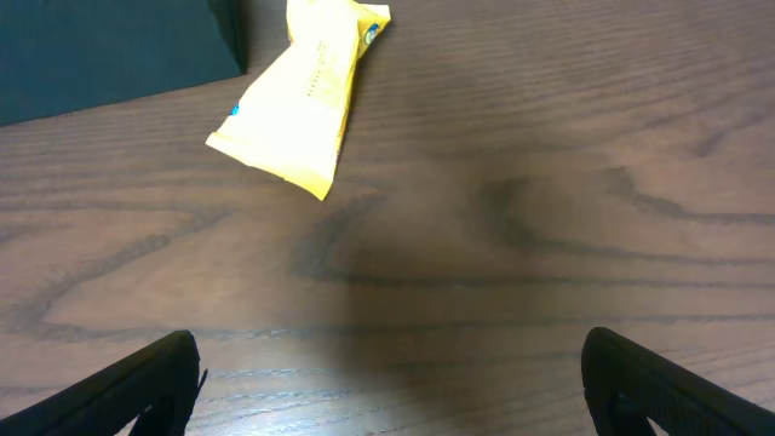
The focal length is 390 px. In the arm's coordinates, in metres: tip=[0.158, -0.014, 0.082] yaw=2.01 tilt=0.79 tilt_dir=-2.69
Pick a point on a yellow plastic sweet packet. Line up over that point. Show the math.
Yellow plastic sweet packet: at (281, 132)
Spot straight below the gripper: (385, 361)
Offset right in the image: about -0.055 m
Offset up in the image: about 0.111 m
Image right, in the arm's axes = (cos(yaw), sin(yaw)) = (cos(2.01), sin(2.01)) = (-0.425, 0.905)
Image up, in the arm's axes = (-sin(yaw), cos(yaw)) = (-0.905, -0.425)
Move = offset right * image right + offset up * image up = -0.055 * (-0.425, 0.905) + 0.111 * (-0.905, -0.425) = (-0.077, -0.097) m
Target = tip + move = (0.158, -0.014) + (-0.077, -0.097) = (0.081, -0.111) m
Length of the move = sqrt((-0.077)^2 + (-0.097)^2) = 0.124 m
Lined up already (within 0.02 m)? 0.124 >= 0.02, so no
